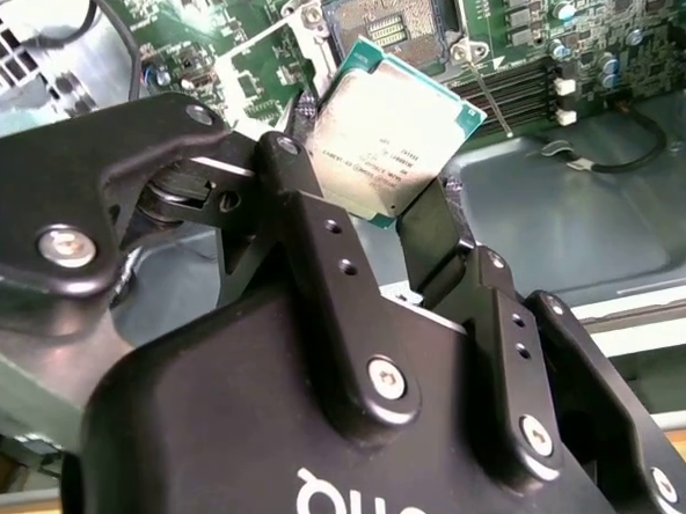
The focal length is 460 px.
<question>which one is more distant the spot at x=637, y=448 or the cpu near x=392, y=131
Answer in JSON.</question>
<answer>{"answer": "cpu near x=392, y=131"}</answer>
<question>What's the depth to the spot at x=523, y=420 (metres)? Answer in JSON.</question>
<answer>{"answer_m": 0.075}</answer>
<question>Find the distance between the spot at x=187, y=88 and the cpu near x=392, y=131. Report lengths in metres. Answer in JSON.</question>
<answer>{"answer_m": 0.187}</answer>
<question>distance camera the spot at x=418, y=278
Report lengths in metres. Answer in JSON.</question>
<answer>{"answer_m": 0.142}</answer>
